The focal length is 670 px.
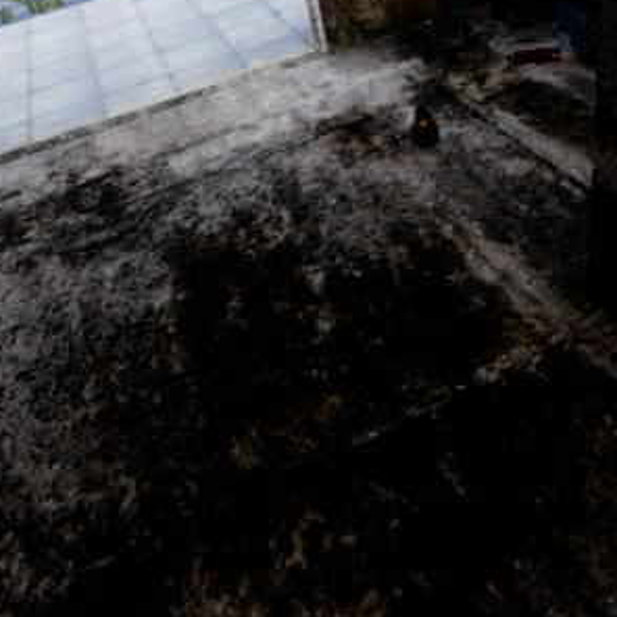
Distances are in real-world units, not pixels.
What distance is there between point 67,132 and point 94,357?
4.08 meters

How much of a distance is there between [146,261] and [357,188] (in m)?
2.03

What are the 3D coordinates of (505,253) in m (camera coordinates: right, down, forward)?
(1.54, -0.46, 5.20)

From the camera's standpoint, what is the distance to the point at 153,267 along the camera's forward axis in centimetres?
594

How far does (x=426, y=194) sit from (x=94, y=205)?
3.40 m

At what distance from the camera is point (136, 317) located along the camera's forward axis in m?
5.53

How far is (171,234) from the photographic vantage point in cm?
623

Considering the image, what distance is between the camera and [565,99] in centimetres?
656

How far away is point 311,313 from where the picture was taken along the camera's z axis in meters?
5.17

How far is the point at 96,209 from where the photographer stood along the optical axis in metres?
6.79

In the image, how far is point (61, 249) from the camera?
641 centimetres

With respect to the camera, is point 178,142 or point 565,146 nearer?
point 565,146

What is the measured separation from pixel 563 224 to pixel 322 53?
15.1 ft

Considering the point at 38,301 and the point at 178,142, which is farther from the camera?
the point at 178,142

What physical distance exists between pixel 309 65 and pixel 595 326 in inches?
208

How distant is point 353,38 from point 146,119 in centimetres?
291

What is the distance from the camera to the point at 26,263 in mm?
6358

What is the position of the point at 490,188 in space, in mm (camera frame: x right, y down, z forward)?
(1617, -1087, 5787)

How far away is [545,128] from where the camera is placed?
6.27m

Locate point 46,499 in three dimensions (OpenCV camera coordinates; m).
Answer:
(-1.63, 1.12, 4.53)
